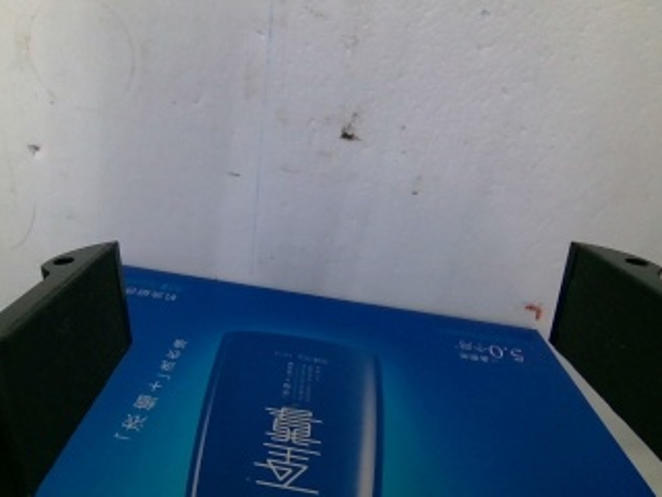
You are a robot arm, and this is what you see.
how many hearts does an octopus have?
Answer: An octopus has three hearts.
Along the viewing direction, how far away is the carton at (358, 413) (millimetres)? Roughly is fine.
Answer: 163 mm.
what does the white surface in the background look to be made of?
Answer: It looks like white foam board, with a few dents and dark marks.
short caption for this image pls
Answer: Blue printed box between open black gripper jaws
Can you measure the carton at (358, 413) to point (127, 42) (millimetres)? Roughly is fine.
Answer: 185 mm.
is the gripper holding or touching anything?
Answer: It doesn't clearly have a grip on anything; the jaws are open with a blue printed box below and between them.
